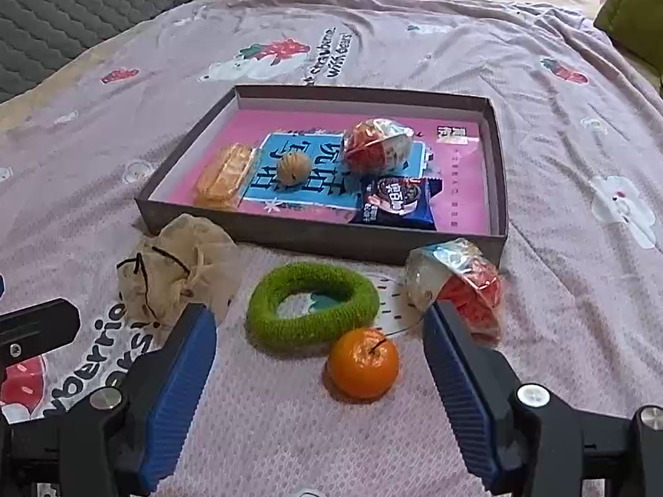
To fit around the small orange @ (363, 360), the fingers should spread 4 centimeters.
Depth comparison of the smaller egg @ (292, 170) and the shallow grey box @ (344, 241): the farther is the smaller egg.
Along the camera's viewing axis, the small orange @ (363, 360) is 22 centimeters out.
